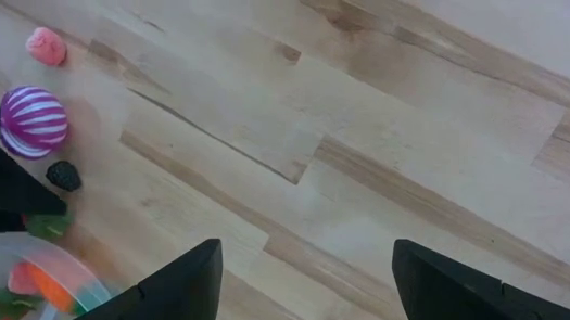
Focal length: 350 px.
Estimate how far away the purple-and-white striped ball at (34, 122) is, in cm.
28.6
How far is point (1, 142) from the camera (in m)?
0.283
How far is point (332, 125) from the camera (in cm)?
25.8
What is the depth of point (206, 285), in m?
0.086
